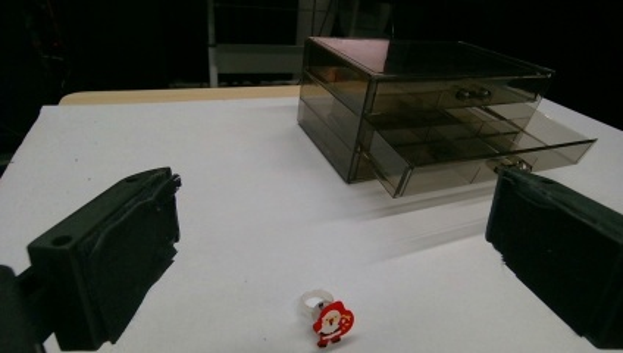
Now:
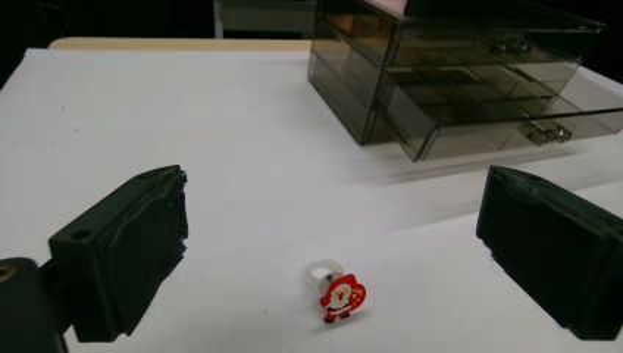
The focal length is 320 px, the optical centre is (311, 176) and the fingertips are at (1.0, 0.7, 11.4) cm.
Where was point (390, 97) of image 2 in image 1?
[370, 140]
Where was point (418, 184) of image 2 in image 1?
[399, 217]
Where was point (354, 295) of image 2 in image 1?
[343, 320]
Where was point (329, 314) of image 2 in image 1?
[322, 338]
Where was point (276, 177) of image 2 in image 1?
[270, 215]
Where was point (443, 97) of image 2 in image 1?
[419, 137]
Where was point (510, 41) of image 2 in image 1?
[473, 88]
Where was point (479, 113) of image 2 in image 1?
[453, 150]
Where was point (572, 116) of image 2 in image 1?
[537, 150]
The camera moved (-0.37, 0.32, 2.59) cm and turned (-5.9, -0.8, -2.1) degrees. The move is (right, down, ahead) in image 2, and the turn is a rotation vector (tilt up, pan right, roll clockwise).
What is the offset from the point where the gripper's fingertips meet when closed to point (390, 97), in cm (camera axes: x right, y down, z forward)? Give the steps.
In image 1: (370, 140)
Lens distortion: small
With the camera's turn undone = (370, 140) rotated by (5.9, 0.8, 2.1) degrees = (378, 108)
Shift in x = 378 - 390 = -12 px
Pixels from centre = 378 - 311 = 67 px
Depth = (focal length * move right - pixels from centre * move ahead) / shift = (320 * (-0.37) - 67 * 2.59) / (-12) = (-118.4 - 173.53) / (-12) = -291.93 / (-12) = 24.3 cm
Right of the camera = (x - centre x) * depth / focal length = (390 - 311) * 24.3 / 320 = 6.0 cm
Down from the camera = (y - centre y) * depth / focal length = (97 - 176) * 24.3 / 320 = -6.0 cm
From the fingertips = (right, down, depth) - fingertips = (6.0, -6.0, 24.3) - (1.0, 0.7, 11.4) = (5.0, -6.7, 12.9) cm
If I closed now, would that point be between the fingertips? no
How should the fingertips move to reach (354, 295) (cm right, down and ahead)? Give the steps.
In image 1: (343, 320)
Lens distortion: small
With the camera's turn undone = (343, 320) rotated by (5.9, 0.8, 2.1) degrees = (342, 283)
Shift in x = 342 - 354 = -12 px
Pixels from centre = 342 - 311 = 31 px
Depth = (focal length * move right - pixels from centre * move ahead) / shift = (320 * (-0.37) - 31 * 2.59) / (-12) = (-118.4 - 80.29) / (-12) = -198.69 / (-12) = 16.6 cm
Right of the camera = (x - centre x) * depth / focal length = (354 - 311) * 16.6 / 320 = 2.2 cm
Down from the camera = (y - centre y) * depth / focal length = (295 - 176) * 16.6 / 320 = 6.2 cm
From the fingertips = (right, down, depth) - fingertips = (2.2, 6.2, 16.6) - (1.0, 0.7, 11.4) = (1.2, 5.5, 5.2) cm
If I closed now, would that point be between the fingertips? no
